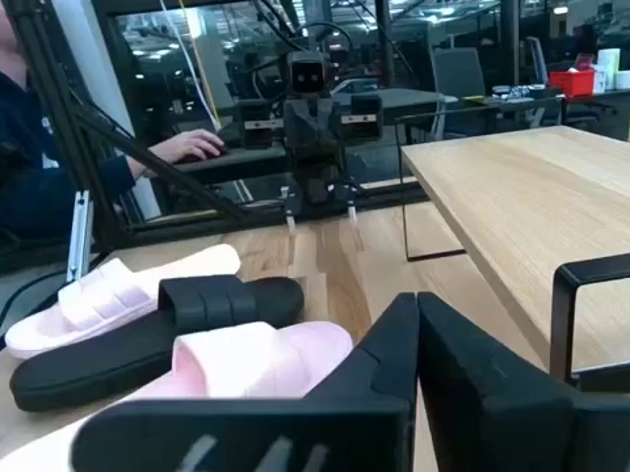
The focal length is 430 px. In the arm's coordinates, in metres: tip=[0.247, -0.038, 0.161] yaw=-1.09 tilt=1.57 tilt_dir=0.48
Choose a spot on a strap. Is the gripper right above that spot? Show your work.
Strap: pixel (209, 302)
Spot straight below the gripper: (429, 421)
Gap right in the image ≈ -0.183 m
Gap up in the image ≈ 0.249 m
Image right, in the arm's axes = (cos(yaw), sin(yaw)) = (cos(-1.09), sin(-1.09)) = (0.462, -0.887)
Image up, in the arm's axes = (-sin(yaw), cos(yaw)) = (0.887, 0.462)
Move = gap right × image right + gap up × image up = -0.183 × (0.462, -0.887) + 0.249 × (0.887, 0.462) = (0.136, 0.277) m
Goal = tip + move = (0.247, -0.038) + (0.136, 0.277) = (0.383, 0.239) m
Length of the move = √(0.136² + 0.277²) = 0.309 m
Lined up (within 0.02 m)? 0.309 ≥ 0.02, so no
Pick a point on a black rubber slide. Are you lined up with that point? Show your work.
Black rubber slide: pixel (104, 366)
Spot straight below the gripper: (429, 421)
Gap right in the image ≈ -0.265 m
Gap up in the image ≈ 0.203 m
Image right, in the arm's axes = (cos(yaw), sin(yaw)) = (cos(-1.09), sin(-1.09)) = (0.462, -0.887)
Image up, in the arm's axes = (-sin(yaw), cos(yaw)) = (0.887, 0.462)
Move = gap right × image right + gap up × image up = -0.265 × (0.462, -0.887) + 0.203 × (0.887, 0.462) = (0.058, 0.329) m
Goal = tip + move = (0.247, -0.038) + (0.058, 0.329) = (0.305, 0.291) m
Length of the move = √(0.058² + 0.329²) = 0.334 m
Lined up (within 0.02 m)? 0.334 ≥ 0.02, so no
